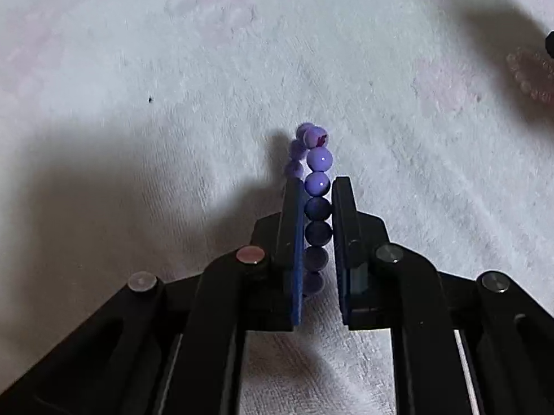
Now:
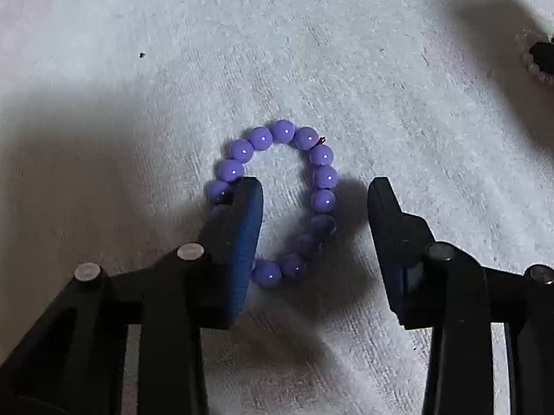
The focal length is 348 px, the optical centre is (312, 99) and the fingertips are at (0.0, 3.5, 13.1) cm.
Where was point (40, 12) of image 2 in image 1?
[54, 59]
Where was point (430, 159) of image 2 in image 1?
[418, 185]
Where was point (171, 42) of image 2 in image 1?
[176, 87]
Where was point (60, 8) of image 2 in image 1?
[72, 55]
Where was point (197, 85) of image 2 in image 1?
[201, 127]
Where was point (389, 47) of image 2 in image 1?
[379, 80]
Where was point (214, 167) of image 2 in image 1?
[218, 201]
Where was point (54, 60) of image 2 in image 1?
[69, 106]
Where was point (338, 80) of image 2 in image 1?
[330, 116]
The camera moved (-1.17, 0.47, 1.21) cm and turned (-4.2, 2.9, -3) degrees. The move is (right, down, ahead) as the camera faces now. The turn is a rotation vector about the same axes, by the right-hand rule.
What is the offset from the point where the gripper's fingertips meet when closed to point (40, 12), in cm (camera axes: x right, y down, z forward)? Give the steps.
Same point in image 1: (54, 59)
Lens distortion: too large to triangulate
Depth ~ 16.1 cm
Right of the camera ~ -16.8 cm
Down from the camera ~ -5.4 cm
Offset = (right, down, depth) - fingertips = (-16.8, -5.4, 16.1) - (0.0, 3.5, 13.1) = (-16.8, -8.9, 3.0) cm
Would the fingertips close on that exact spot? no
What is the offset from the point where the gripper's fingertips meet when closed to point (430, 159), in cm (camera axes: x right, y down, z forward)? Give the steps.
Same point in image 1: (418, 185)
Lens distortion: small
Without the rotation = (418, 185) rotated by (4.2, -2.9, 3) degrees = (394, 162)
Disparity in x = 394 - 430 = -36 px
Pixels from centre = 394 - 312 = 82 px
Depth = (focal length * move right - pixels from centre * move ahead) / disparity = (348 * (-1.17) - 82 * 1.21) / (-36) = (-407.16 - 99.22) / (-36) = -506.38 / (-36) = 14.1 cm
Right of the camera ~ 5.0 cm
Down from the camera ~ 2.6 cm
Offset = (right, down, depth) - fingertips = (5.0, 2.6, 14.1) - (0.0, 3.5, 13.1) = (5.0, -0.9, 1.0) cm
Would the fingertips close on that exact spot? no
